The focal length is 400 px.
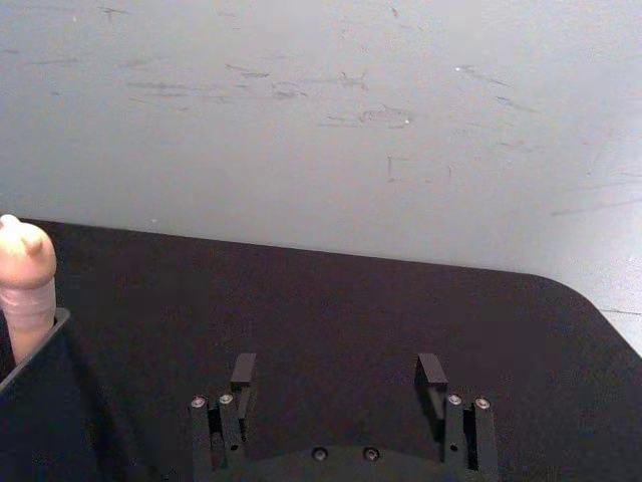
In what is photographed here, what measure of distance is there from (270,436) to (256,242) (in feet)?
0.803

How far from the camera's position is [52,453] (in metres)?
0.151

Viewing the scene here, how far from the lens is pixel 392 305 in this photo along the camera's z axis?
0.367m

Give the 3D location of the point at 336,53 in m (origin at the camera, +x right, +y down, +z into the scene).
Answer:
(0.016, -0.169, 0.355)

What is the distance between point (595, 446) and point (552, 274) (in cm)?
22.6

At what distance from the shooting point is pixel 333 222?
43.8 centimetres

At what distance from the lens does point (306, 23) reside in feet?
1.129

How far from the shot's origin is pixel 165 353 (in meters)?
0.296

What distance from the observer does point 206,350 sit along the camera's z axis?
302 mm

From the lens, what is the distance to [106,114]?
39.2 centimetres

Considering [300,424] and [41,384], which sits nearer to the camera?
[41,384]

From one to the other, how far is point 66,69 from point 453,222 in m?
0.416

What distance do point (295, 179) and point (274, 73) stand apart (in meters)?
0.105

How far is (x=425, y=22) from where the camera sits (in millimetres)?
337

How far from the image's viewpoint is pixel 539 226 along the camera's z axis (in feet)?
1.385

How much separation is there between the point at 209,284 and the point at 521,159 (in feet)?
1.071

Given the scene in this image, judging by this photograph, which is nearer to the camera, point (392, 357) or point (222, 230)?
point (392, 357)

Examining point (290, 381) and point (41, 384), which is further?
point (290, 381)

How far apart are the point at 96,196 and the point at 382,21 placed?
0.347 m

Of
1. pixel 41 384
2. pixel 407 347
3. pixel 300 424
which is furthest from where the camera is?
pixel 407 347

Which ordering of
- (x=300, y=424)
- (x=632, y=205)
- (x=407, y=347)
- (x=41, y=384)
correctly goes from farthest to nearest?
(x=632, y=205) > (x=407, y=347) > (x=300, y=424) > (x=41, y=384)

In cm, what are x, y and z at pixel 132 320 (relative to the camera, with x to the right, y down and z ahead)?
(-15.2, 6.5, 32.2)

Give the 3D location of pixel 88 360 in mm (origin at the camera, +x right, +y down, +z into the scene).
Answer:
(-166, 87, 284)
